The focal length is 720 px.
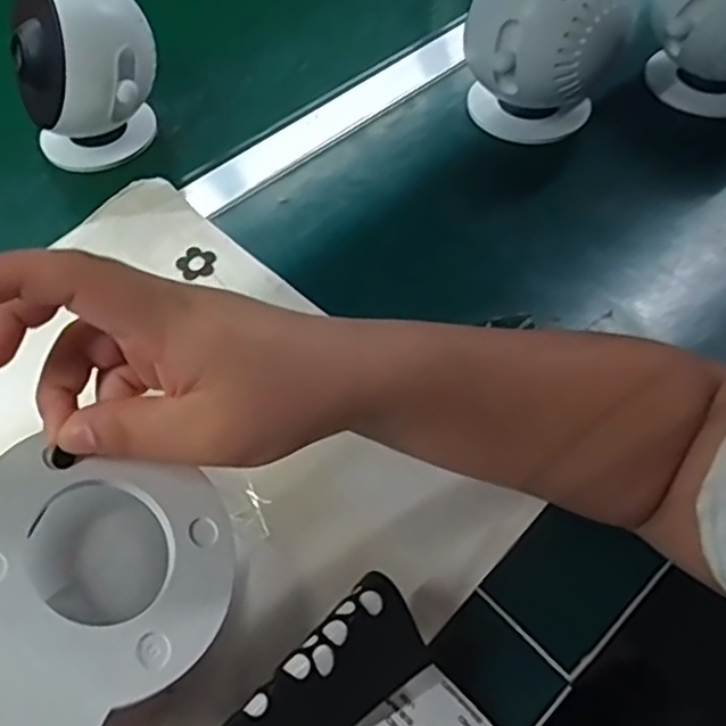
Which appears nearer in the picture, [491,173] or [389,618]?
[389,618]

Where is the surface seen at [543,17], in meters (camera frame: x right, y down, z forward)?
(0.117, -0.225, 0.465)

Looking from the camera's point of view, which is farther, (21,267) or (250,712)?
(250,712)

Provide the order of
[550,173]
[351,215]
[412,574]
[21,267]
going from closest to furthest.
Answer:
[21,267], [412,574], [351,215], [550,173]

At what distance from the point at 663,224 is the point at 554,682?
1.007ft

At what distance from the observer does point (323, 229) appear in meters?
0.486

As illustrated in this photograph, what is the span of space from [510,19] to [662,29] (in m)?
0.141

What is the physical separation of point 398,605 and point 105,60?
0.387 meters

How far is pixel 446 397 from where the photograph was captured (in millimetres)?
273

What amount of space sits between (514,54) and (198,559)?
392 mm

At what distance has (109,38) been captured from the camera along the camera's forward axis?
18.04 inches

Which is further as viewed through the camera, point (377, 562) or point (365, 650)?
point (377, 562)

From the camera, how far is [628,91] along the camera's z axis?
0.583 metres

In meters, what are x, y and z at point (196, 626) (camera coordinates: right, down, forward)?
(-0.056, 0.087, 0.243)

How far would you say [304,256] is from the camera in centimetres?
47.7

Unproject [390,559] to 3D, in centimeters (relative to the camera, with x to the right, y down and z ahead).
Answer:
(1.2, 9.6, 36.9)

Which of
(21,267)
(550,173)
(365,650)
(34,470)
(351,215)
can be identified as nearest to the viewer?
(21,267)

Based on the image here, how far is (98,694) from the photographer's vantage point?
221 millimetres

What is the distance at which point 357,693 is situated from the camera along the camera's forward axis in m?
0.282

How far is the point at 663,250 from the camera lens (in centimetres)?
48.8

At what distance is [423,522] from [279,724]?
14.2cm

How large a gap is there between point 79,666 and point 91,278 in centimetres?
11.8

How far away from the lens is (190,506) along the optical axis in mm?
264
